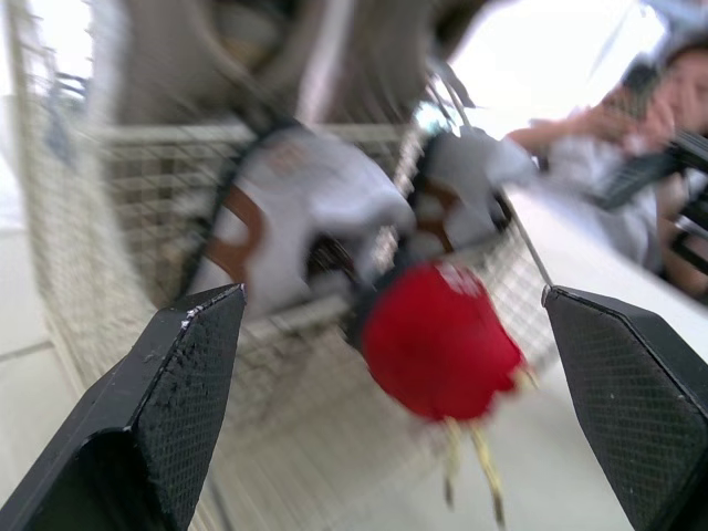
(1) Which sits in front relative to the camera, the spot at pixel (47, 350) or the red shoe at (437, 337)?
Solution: red shoe at (437, 337)
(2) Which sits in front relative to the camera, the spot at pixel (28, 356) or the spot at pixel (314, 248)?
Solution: spot at pixel (314, 248)
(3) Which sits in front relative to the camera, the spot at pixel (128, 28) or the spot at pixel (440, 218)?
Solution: spot at pixel (128, 28)
